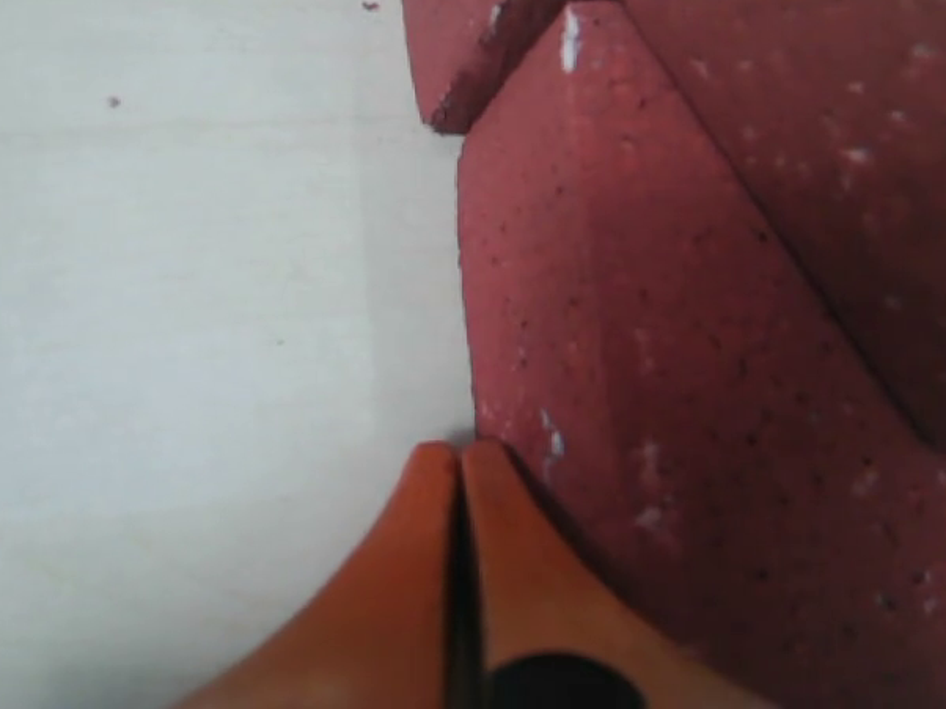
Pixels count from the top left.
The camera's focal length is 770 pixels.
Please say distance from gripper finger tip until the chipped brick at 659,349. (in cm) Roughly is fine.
4 centimeters
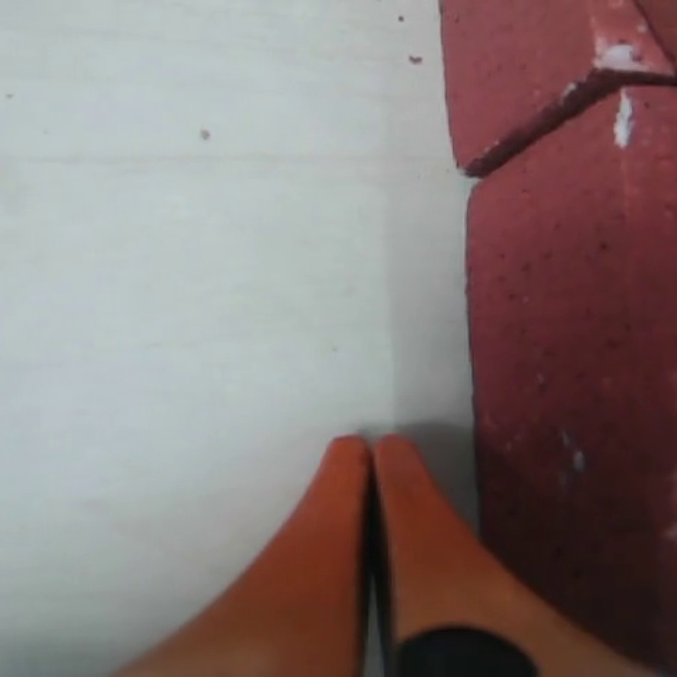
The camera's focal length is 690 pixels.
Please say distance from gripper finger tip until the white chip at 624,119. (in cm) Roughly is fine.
7 centimeters
